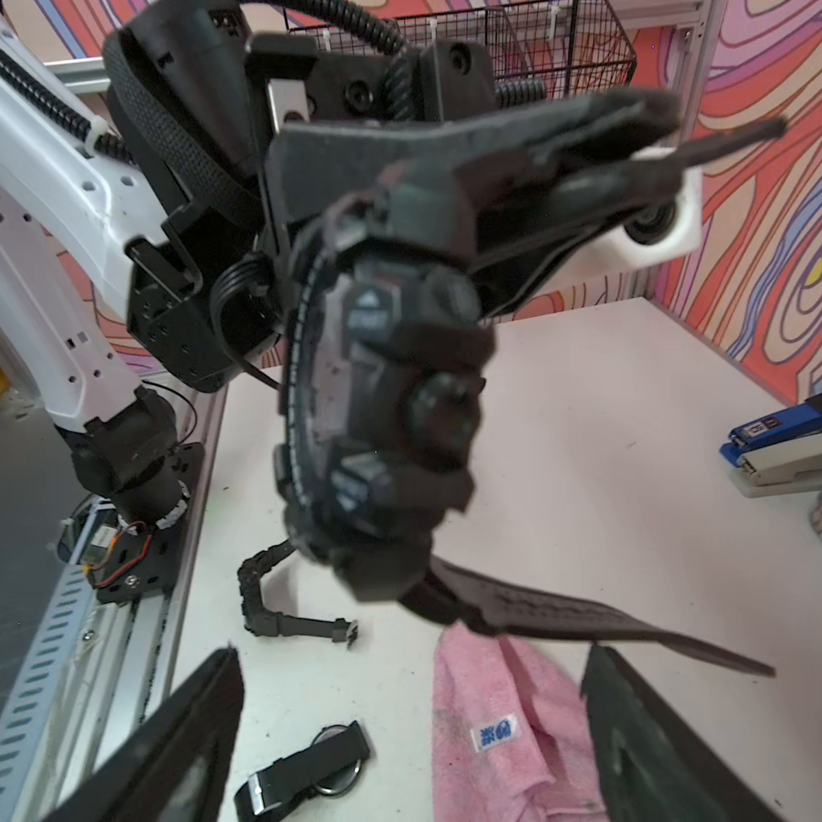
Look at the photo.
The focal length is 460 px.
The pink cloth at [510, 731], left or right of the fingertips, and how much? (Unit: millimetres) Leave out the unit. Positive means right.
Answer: 58
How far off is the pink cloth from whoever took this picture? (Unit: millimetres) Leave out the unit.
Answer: 297
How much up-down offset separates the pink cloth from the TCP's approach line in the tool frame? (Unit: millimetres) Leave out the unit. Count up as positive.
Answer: -218
